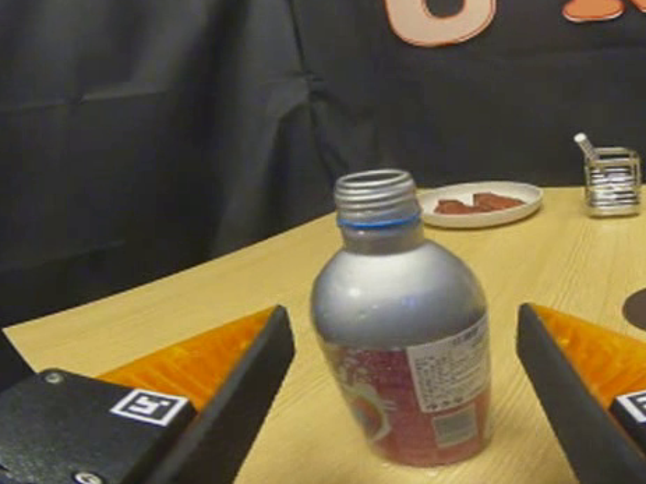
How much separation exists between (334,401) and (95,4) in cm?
109.8

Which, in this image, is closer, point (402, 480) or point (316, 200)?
point (402, 480)

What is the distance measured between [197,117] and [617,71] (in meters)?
1.01

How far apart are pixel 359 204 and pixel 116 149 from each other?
995 mm

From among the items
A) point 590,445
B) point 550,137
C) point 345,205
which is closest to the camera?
point 590,445

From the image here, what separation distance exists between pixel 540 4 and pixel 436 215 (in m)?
0.61

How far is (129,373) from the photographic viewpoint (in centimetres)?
11.1

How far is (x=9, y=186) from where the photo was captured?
849 mm

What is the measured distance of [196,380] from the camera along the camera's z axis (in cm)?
11.1

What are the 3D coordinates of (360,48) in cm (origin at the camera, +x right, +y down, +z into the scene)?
(9.4, -61.3, 115.8)

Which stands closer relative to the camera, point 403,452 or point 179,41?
point 403,452

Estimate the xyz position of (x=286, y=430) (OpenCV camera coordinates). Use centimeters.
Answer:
(-2.9, 14.8, 28.8)

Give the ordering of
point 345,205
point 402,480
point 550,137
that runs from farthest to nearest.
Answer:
point 550,137 > point 402,480 > point 345,205

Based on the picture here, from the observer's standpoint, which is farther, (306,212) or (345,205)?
(306,212)

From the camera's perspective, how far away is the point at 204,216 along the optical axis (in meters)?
1.18

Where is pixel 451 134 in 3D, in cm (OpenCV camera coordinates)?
(31.7, -30.2, 107.2)

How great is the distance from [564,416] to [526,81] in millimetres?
977

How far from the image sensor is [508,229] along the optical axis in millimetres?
637

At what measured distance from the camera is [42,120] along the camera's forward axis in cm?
86.6

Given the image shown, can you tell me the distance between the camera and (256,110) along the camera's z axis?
3.967ft

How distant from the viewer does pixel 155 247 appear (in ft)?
3.65

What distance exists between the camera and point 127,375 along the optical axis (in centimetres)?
10.9

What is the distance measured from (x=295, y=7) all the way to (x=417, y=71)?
46.4cm
